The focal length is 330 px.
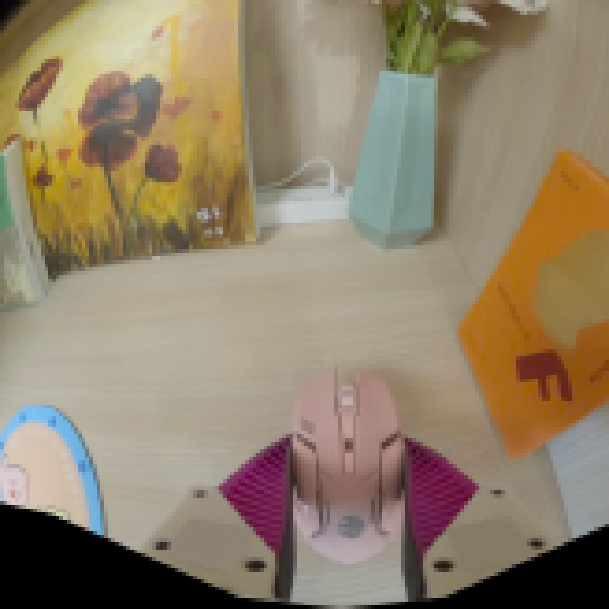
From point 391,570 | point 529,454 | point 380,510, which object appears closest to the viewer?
point 380,510

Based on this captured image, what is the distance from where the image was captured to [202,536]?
0.241 feet

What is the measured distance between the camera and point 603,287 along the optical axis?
0.12 meters

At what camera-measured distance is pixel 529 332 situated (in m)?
0.18

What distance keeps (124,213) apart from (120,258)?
63 mm

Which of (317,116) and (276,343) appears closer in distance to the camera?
(276,343)

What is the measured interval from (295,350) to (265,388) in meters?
0.04

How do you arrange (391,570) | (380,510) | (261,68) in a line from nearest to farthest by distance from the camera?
(380,510)
(391,570)
(261,68)

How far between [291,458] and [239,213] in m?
0.28

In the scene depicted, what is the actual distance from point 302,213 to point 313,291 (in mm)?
123

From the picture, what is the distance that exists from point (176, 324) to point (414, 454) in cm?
25.5

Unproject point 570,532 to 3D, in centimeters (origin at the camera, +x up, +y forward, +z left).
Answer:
(-18.4, 13.5, -20.5)

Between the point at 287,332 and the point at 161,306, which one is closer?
the point at 287,332

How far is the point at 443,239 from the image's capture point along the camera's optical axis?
14.70 inches

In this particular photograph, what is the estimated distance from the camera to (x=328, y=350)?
27.8 centimetres

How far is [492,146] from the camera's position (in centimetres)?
24.8

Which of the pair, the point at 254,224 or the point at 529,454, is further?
the point at 254,224

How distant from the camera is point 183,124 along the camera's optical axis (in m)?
0.28

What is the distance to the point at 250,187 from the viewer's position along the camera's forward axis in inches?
13.05

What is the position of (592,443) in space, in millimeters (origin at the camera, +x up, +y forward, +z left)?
(-98, 141, -198)

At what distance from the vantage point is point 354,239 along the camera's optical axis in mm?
378

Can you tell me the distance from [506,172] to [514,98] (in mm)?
75

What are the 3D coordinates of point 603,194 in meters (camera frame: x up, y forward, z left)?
(0.062, 0.107, -0.155)
